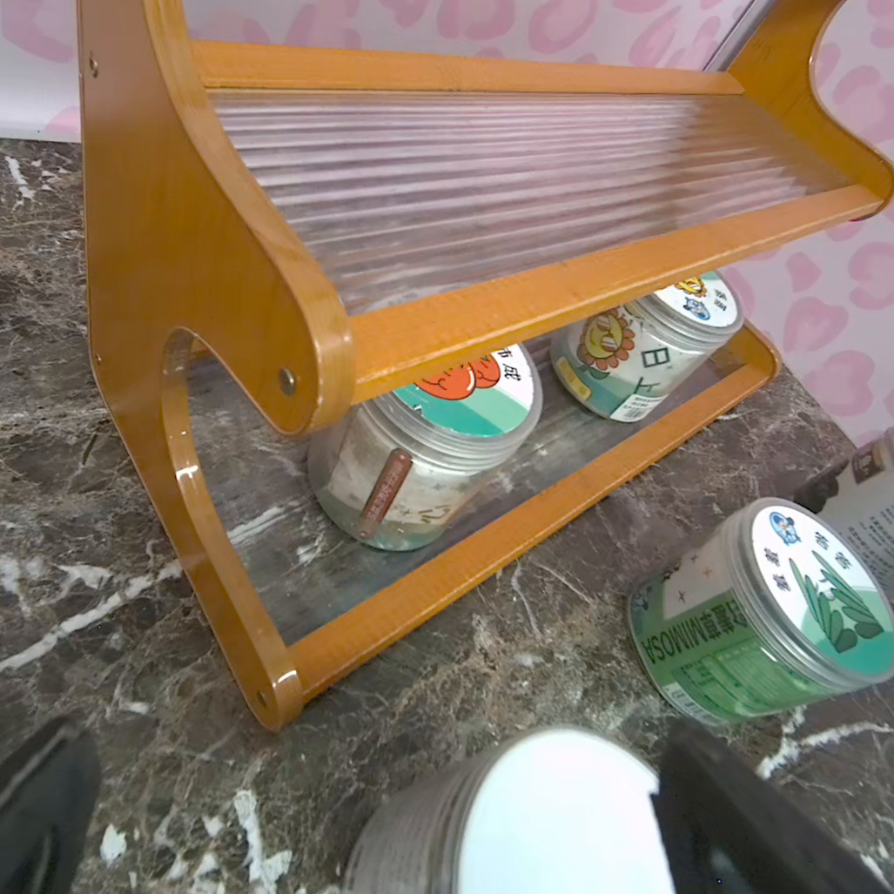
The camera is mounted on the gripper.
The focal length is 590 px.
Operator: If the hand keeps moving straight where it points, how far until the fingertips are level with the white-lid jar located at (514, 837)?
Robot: 2.8cm
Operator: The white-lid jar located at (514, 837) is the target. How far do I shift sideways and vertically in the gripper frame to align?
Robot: 3.7cm right and 7.4cm down
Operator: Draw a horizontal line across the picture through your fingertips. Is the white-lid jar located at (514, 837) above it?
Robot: no
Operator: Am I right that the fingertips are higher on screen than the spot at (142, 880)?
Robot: yes
